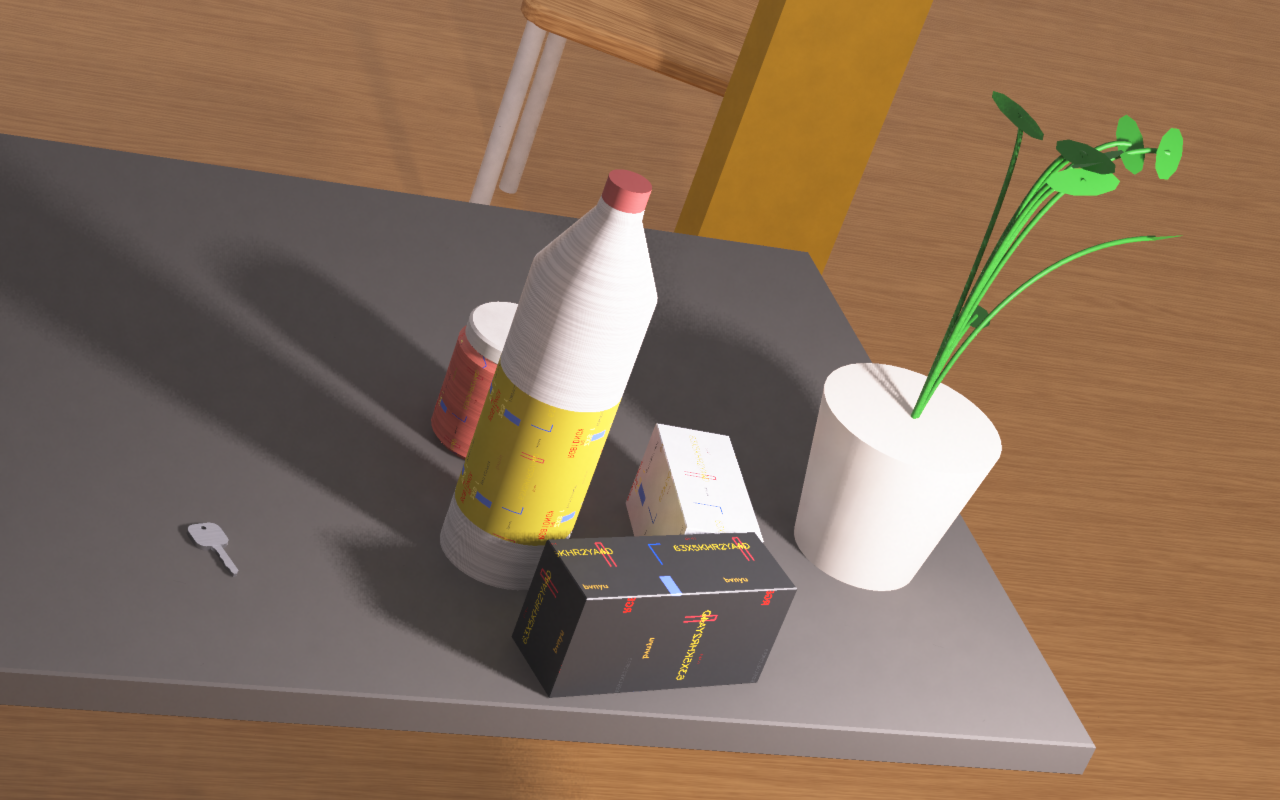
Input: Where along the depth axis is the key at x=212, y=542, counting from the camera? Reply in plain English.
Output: From the look of it, the key at x=212, y=542 is 1.78 m from the camera.
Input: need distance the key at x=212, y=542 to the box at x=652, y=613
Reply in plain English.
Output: The straight-line distance between the key at x=212, y=542 and the box at x=652, y=613 is 0.30 m.
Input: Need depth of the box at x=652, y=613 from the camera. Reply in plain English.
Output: The distance between the camera and the box at x=652, y=613 comes out to 1.75 m.
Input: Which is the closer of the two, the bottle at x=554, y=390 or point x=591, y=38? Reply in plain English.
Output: Of the bottle at x=554, y=390 and point x=591, y=38, the camera is closer to the bottle at x=554, y=390.
